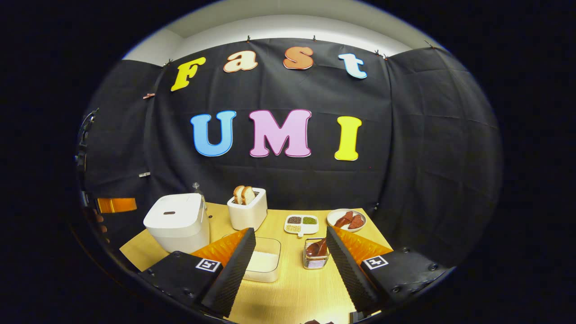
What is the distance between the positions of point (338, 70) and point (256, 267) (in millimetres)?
1264

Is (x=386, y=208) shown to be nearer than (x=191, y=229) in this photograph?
No

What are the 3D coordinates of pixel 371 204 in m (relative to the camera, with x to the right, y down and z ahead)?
(0.623, 0.328, 0.920)

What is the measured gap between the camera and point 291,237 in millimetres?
539

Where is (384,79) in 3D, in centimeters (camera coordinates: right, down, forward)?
(74.8, -76.2, 74.4)

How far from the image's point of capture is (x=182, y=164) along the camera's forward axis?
76.9 centimetres

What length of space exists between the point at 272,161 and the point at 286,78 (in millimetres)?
602

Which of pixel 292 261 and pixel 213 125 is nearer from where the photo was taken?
pixel 292 261

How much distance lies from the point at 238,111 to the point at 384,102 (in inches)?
39.91

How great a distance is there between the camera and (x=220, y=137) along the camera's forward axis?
79.5 centimetres

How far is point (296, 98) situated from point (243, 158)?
0.520 metres

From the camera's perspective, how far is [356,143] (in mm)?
832

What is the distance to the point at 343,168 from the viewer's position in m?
0.858

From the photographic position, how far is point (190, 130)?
29.41 inches

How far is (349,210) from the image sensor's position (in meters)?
0.704

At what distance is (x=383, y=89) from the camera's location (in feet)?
2.499

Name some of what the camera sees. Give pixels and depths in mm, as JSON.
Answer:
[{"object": "holder", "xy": [315, 260], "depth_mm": 333}]
